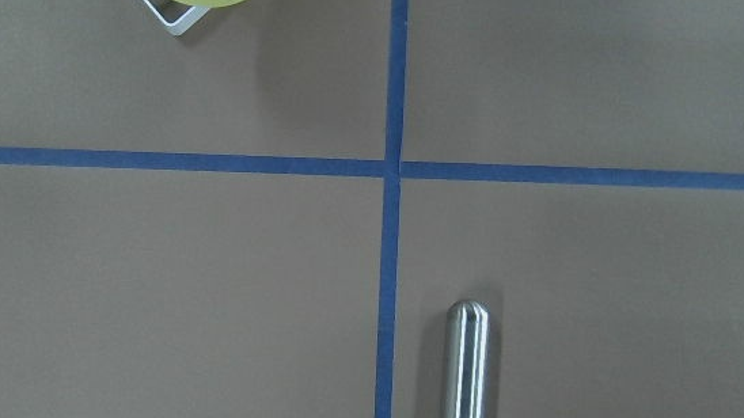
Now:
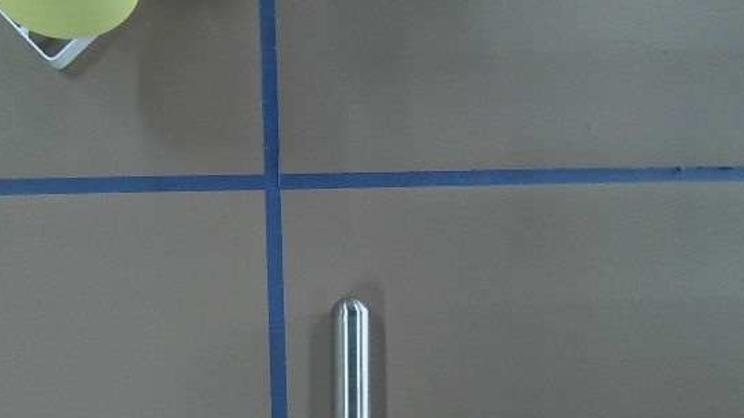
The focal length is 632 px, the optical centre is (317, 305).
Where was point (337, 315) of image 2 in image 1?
[454, 318]
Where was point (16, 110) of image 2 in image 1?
[130, 78]
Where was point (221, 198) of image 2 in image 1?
[338, 184]
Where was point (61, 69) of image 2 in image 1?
[179, 36]
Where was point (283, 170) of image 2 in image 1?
[404, 157]
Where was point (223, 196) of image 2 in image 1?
[339, 181]
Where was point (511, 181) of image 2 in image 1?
[653, 183]
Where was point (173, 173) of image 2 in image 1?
[288, 153]
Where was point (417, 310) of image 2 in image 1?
[539, 317]
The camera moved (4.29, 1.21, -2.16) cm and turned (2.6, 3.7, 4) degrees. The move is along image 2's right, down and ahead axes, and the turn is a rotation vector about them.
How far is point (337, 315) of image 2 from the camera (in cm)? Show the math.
In image 1: (454, 318)
Lens distortion: small
Corrected for the turn = (454, 318) rotated by (-2.6, -3.7, -4) degrees = (414, 338)
Shift in x = 414 - 337 = 77 px
Pixels from centre = 414 - 317 = 97 px
Depth = (focal length × move right - pixels from centre × move ahead) / shift = (632 × 4.29 - 97 × (-2.16)) / 77 = (2711.28 - (-209.52)) / 77 = 2920.8 / 77 = 37.9 cm
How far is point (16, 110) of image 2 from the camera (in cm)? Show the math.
In image 1: (130, 78)
Lens distortion: small
Corrected for the turn = (130, 78) rotated by (-2.6, -3.7, -4) degrees = (73, 120)
Shift in x = 73 - 16 = 57 px
Pixels from centre = 73 - 317 = -244 px
Depth = (focal length × move right - pixels from centre × move ahead) / shift = (632 × 4.29 - (-244) × (-2.16)) / 57 = (2711.28 - 527.04) / 57 = 2184.24 / 57 = 38.3 cm
